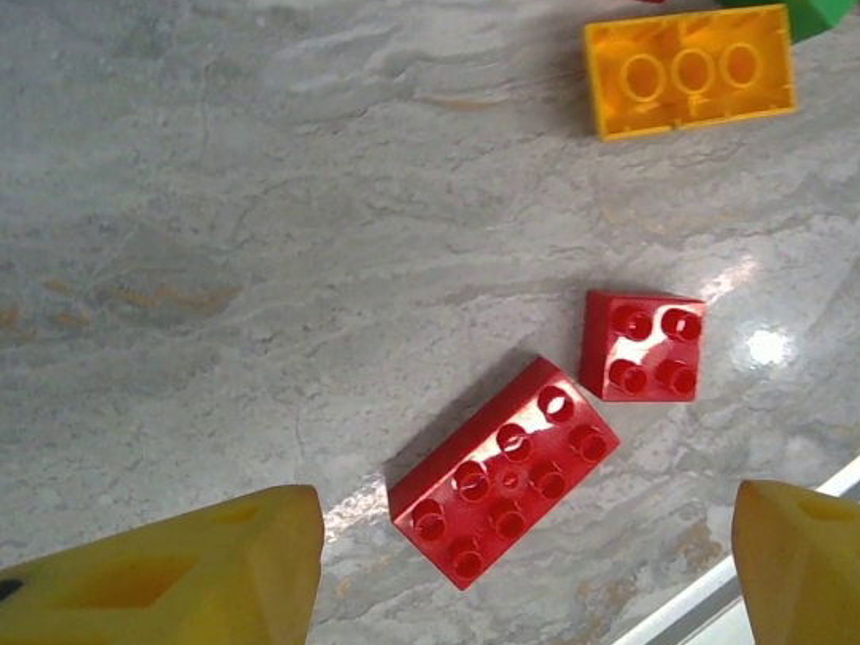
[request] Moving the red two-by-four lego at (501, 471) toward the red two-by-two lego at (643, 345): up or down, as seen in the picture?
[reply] up
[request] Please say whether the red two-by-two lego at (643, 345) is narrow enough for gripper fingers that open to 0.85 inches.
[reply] no
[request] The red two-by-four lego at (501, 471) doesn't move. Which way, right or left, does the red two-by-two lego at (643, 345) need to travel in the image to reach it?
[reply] left
